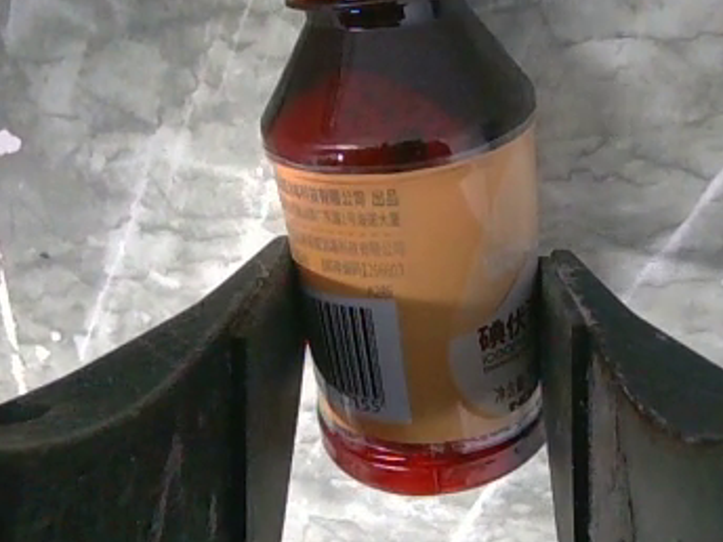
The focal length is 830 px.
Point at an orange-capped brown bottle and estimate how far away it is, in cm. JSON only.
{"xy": [400, 110], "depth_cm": 11.6}
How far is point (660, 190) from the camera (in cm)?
15.3
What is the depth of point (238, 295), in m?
0.118
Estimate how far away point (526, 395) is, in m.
0.138
